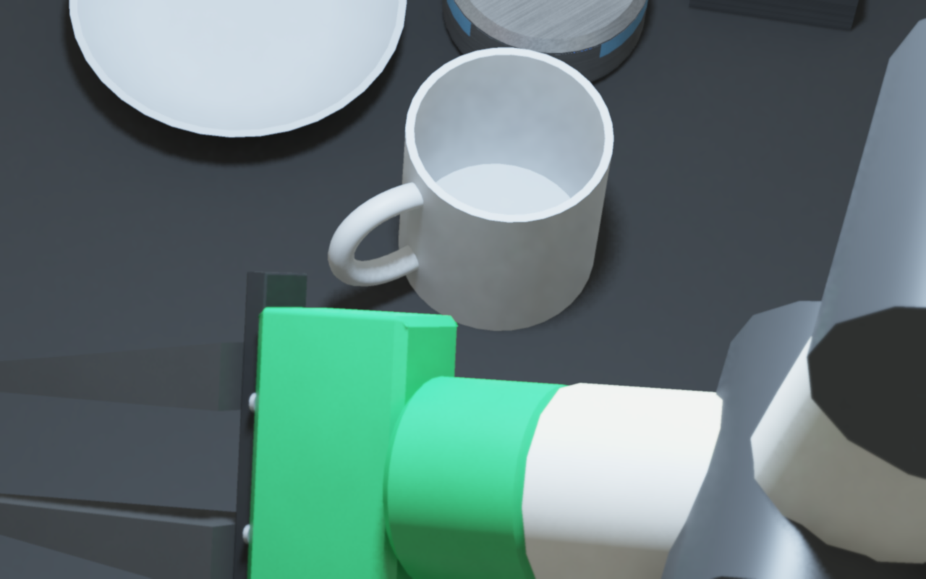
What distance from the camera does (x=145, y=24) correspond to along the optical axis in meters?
1.314

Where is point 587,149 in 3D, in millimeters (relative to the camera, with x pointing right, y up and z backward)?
(49, 55, -1241)

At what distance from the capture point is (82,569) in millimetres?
1192

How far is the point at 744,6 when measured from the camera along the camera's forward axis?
1332mm

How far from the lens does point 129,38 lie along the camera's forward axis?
4.286 ft

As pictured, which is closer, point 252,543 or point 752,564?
point 752,564

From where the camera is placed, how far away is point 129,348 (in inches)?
48.87

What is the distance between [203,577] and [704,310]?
0.481 meters

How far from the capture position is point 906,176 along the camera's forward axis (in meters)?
0.632

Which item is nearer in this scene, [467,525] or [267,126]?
[467,525]

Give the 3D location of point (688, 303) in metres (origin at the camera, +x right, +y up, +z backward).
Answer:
(0.090, -0.006, -1.265)

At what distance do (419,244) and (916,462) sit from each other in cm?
58.6

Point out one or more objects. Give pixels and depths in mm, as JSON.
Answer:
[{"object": "mug", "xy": [494, 162], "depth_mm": 1288}]

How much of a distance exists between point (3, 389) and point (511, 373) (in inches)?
16.36

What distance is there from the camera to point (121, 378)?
83.2 centimetres

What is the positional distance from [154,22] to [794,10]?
26.7cm

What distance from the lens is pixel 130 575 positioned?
1.192 m

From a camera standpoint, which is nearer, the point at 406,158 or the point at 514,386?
the point at 514,386
